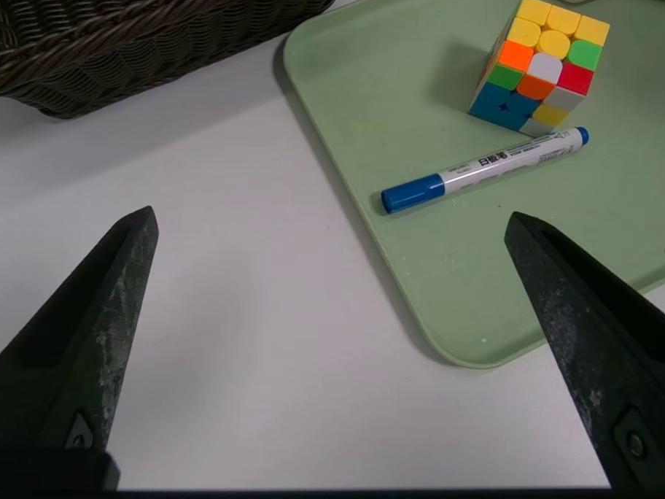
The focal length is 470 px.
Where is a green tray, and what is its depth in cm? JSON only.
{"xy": [652, 197], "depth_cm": 30.9}
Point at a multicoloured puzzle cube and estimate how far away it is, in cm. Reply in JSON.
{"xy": [539, 71], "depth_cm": 27.5}
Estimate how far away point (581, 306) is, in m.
0.089
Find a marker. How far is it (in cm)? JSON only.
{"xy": [558, 144], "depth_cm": 30.5}
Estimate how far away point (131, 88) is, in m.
0.334
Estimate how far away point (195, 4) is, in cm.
24.7
